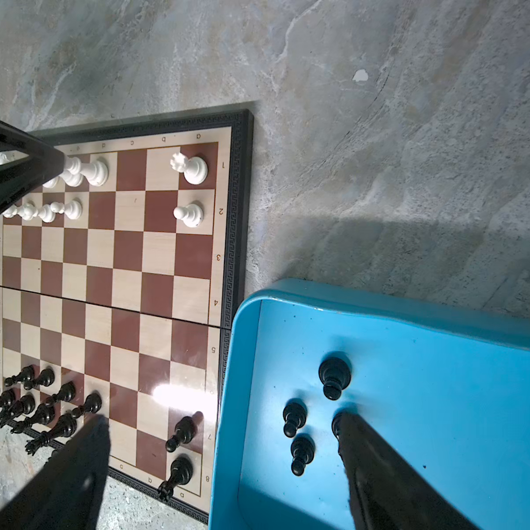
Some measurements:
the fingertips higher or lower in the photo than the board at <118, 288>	lower
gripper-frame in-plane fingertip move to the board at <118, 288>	0.086 meters to the left, 0.046 meters down
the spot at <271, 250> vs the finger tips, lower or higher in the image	higher
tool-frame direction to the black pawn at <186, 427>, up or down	down
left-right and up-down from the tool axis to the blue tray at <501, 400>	0.152 meters to the right, 0.049 meters down
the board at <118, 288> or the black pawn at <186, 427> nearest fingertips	the black pawn
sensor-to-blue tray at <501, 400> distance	0.162 meters
